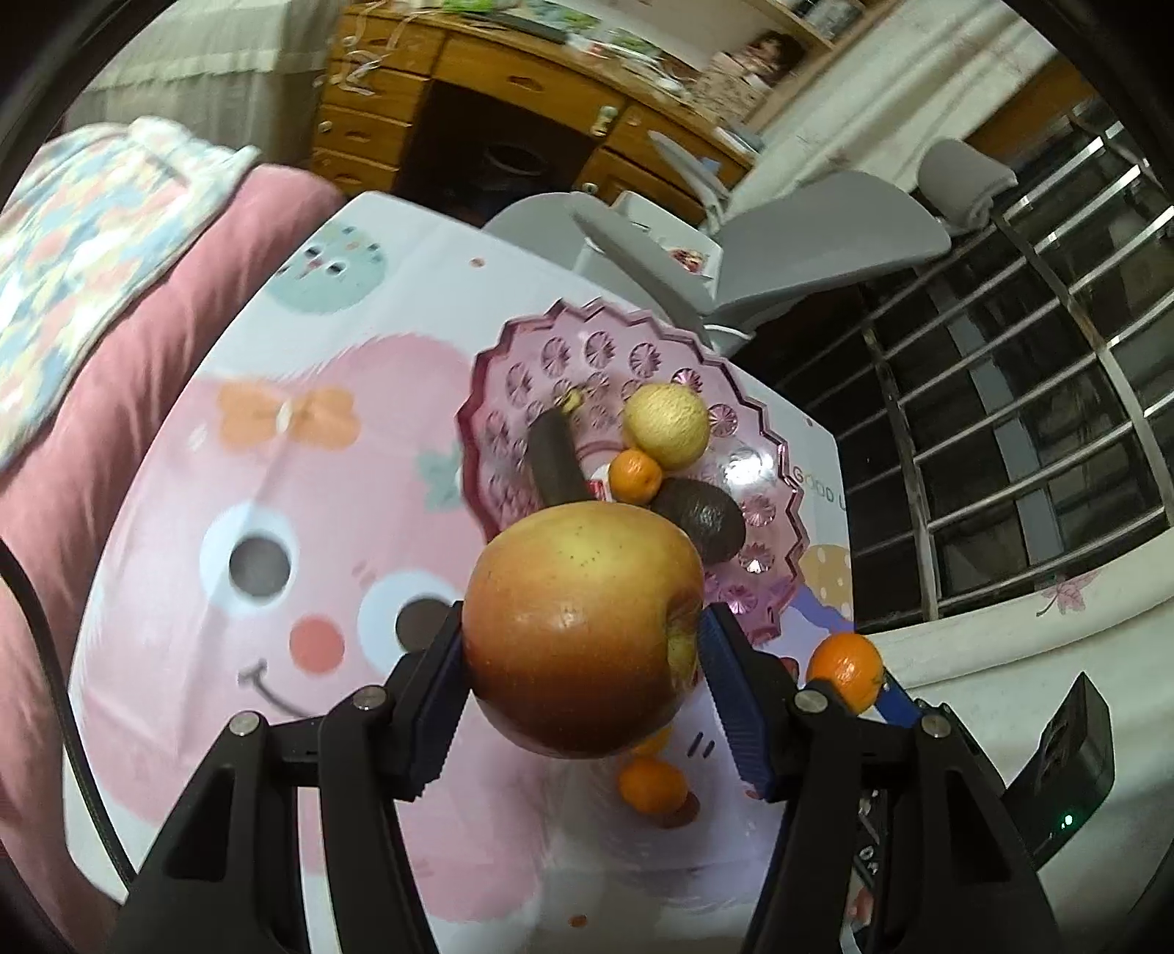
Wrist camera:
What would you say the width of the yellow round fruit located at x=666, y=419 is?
6.5 cm
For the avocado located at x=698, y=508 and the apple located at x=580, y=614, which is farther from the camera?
The avocado
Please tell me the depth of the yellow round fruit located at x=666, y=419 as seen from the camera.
30.1 cm
